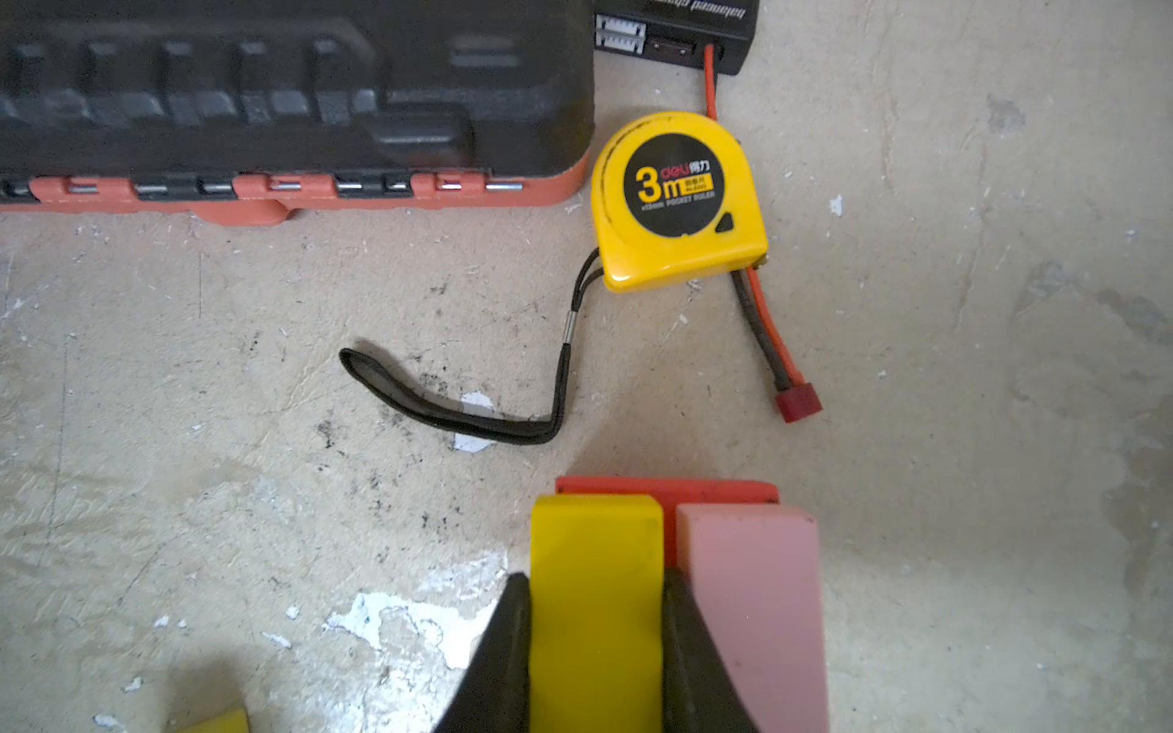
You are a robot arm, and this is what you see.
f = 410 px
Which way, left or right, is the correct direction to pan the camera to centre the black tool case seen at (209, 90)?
Left.
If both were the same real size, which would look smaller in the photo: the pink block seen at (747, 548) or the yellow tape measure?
The yellow tape measure.
